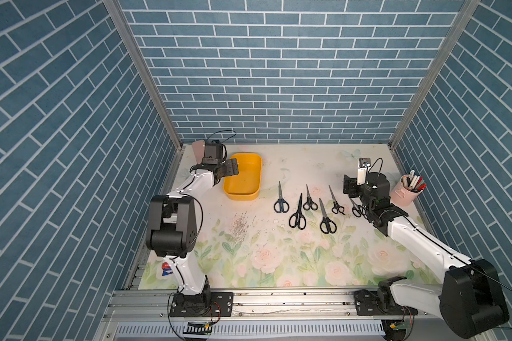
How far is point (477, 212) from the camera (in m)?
0.75
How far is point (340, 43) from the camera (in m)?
0.86
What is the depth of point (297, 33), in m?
0.84
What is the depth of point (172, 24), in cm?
81.2
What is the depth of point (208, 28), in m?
0.82
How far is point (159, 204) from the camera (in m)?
0.50
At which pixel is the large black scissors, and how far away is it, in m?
(298, 219), 0.948 m
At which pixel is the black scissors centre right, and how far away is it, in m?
(327, 226), 0.930 m
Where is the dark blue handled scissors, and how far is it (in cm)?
(281, 205), 99.1 cm
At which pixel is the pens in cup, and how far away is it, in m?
(416, 182), 0.955 m
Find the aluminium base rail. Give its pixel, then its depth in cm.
(264, 305), 76.7 cm
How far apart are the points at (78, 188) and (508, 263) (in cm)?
124.4
